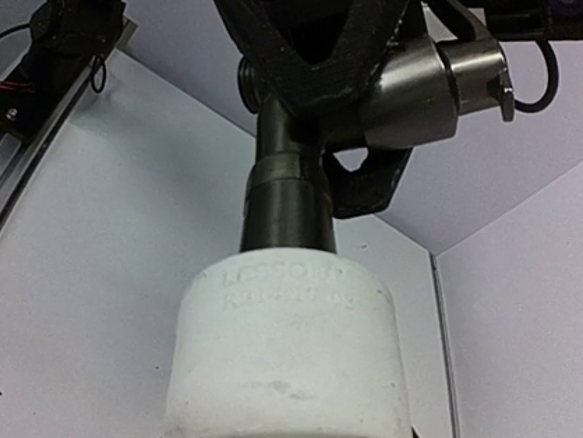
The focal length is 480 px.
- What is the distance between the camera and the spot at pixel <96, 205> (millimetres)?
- It's roughly 505 millimetres from the lens.
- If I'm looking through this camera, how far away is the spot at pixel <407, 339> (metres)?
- Estimated at 0.755 metres.
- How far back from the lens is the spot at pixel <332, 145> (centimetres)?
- About 11.4 centimetres from the camera.
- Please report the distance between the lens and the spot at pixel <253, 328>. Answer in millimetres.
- 61 millimetres, roughly.
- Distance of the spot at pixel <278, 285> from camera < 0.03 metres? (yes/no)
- no
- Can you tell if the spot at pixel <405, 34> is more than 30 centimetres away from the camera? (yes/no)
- no
